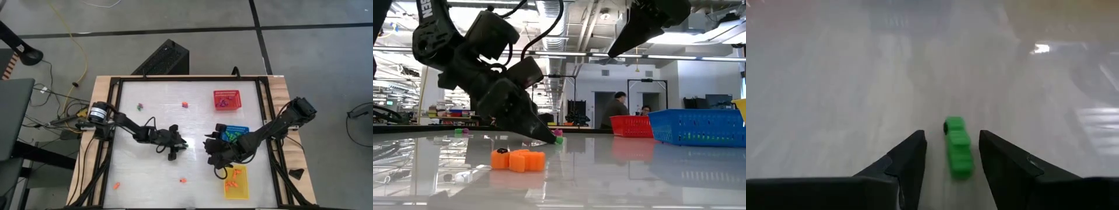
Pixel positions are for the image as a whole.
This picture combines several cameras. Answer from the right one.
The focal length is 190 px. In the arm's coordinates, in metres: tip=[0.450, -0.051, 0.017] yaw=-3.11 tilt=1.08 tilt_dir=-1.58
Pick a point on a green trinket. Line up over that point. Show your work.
Green trinket: at (958, 154)
Going straight down, the gripper lands at: (951, 139)
Gap right in the image ≈ 0.004 m
Gap up in the image ≈ -0.010 m
Image right, in the arm's axes = (cos(yaw), sin(yaw)) = (cos(-3.11), sin(-3.11)) = (-1.000, -0.032)
Image up, in the arm's axes = (-sin(yaw), cos(yaw)) = (0.032, -1.000)
Move = gap right × image right + gap up × image up = 0.004 × (-1.000, -0.032) + (-0.010) × (0.032, -1.000) = (-0.004, 0.010) m
Goal = tip + move = (0.450, -0.051) + (-0.004, 0.010) = (0.446, -0.041) m
Length of the move = √((-0.004)² + 0.010²) = 0.011 m
Already lined up (within 0.02 m)? 0.011 < 0.02, so yes
